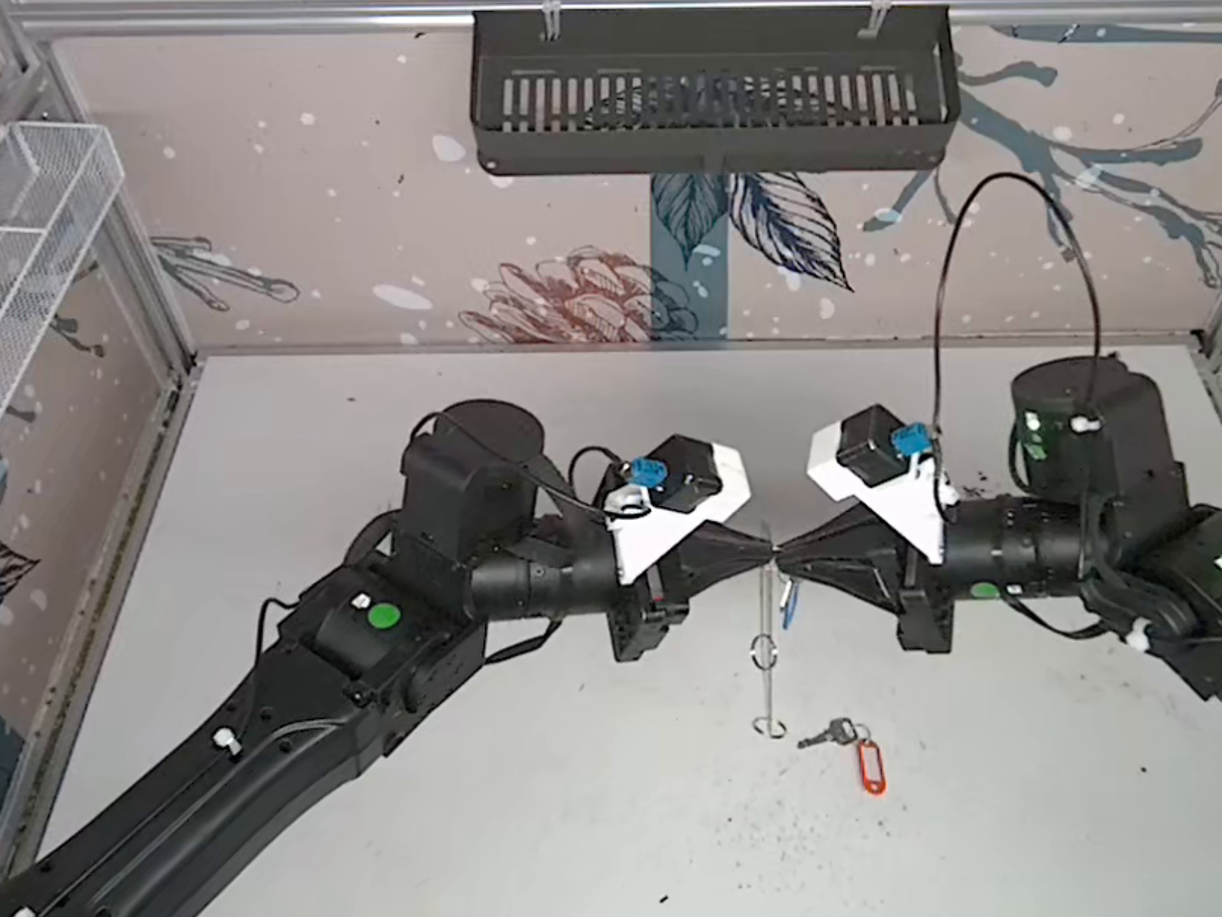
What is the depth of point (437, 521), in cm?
54.9
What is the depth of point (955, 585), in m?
0.608
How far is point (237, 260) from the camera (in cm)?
121.6
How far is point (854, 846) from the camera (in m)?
0.882
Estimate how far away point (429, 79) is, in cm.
103.8
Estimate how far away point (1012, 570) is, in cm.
59.0
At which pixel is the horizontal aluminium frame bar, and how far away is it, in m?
(1092, 2), 0.972 m
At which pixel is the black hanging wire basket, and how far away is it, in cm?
(617, 98), 109.9 cm
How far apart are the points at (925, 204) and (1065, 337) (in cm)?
26.5
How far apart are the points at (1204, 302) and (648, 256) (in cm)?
62.8
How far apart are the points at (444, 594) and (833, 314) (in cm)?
80.3
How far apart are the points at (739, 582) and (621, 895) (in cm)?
33.8
